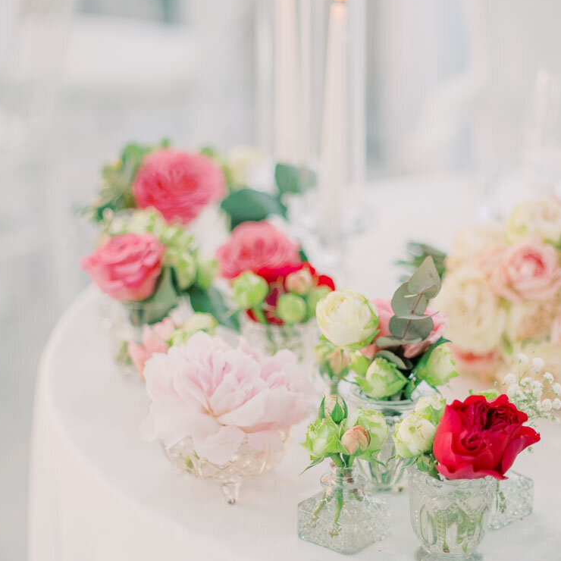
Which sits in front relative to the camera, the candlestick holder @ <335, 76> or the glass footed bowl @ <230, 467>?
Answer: The glass footed bowl
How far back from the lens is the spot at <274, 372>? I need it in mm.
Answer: ~1496mm
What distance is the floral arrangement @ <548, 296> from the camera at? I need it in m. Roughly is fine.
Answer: ~1.65m
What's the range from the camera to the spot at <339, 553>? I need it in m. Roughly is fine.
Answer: ~1.44m
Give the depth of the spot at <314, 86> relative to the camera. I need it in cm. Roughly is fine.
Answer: ~186cm
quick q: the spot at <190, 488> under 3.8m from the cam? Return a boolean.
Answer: True
